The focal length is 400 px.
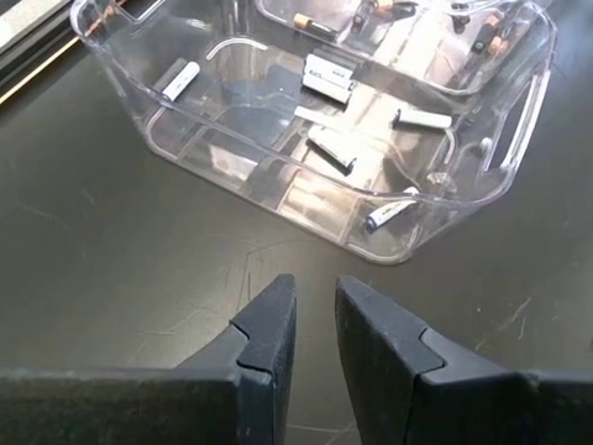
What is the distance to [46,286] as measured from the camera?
0.251 metres

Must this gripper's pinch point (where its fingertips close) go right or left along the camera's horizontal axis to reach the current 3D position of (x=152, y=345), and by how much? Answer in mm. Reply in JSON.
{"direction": "left", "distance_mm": 93}

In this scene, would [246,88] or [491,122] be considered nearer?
[491,122]

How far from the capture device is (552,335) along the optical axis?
26.2 centimetres

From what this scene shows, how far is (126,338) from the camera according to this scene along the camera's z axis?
24.1cm

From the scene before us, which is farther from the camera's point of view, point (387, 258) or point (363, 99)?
point (363, 99)

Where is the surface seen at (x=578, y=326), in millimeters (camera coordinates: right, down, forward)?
(183, 68, 265)

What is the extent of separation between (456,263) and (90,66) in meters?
0.334

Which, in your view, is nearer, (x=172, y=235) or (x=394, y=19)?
(x=172, y=235)

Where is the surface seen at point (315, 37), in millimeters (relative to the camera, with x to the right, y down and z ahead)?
(17, -167, 364)

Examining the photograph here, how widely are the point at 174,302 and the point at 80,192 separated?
111mm

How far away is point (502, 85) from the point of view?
29.0 centimetres

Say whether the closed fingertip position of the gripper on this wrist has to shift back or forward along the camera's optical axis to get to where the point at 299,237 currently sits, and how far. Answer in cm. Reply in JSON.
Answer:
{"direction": "forward", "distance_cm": 16.9}

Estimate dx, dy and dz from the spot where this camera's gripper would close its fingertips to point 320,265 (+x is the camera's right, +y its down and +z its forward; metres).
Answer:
(0.011, 0.009, 0.162)

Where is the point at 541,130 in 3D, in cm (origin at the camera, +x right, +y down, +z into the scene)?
(20.4, -7.6, 34.1)

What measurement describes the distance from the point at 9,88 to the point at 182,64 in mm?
141

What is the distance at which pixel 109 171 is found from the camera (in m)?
0.291

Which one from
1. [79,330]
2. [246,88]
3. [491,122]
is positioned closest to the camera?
[79,330]

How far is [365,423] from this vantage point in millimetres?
80

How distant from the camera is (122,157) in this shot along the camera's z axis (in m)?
0.298

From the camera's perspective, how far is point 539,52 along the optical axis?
0.803ft

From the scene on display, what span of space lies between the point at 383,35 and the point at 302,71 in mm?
93

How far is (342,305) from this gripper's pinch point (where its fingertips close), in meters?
0.016

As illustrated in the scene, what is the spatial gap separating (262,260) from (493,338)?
15.6cm

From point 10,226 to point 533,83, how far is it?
0.344 meters

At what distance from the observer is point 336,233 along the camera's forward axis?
281 millimetres

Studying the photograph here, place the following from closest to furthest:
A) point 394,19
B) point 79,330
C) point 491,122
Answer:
point 79,330 < point 491,122 < point 394,19
